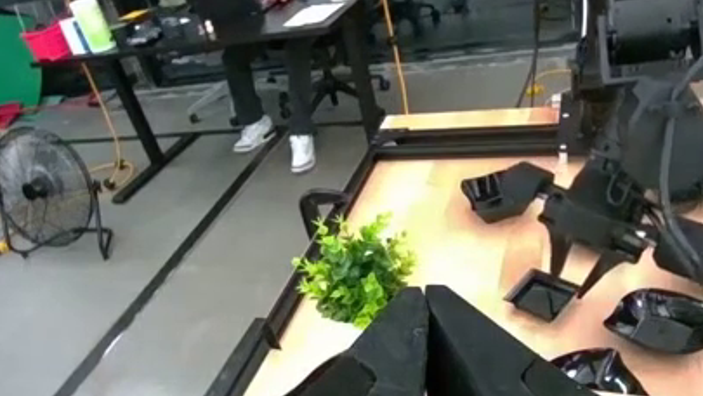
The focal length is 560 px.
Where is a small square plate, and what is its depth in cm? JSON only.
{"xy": [542, 294], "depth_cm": 60.5}
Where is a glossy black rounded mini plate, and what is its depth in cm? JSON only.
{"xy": [662, 320], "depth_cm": 53.2}
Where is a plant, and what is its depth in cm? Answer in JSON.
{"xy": [360, 270], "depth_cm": 54.8}
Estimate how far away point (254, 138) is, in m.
2.826
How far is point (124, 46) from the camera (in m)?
2.217
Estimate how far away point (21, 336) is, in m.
1.944
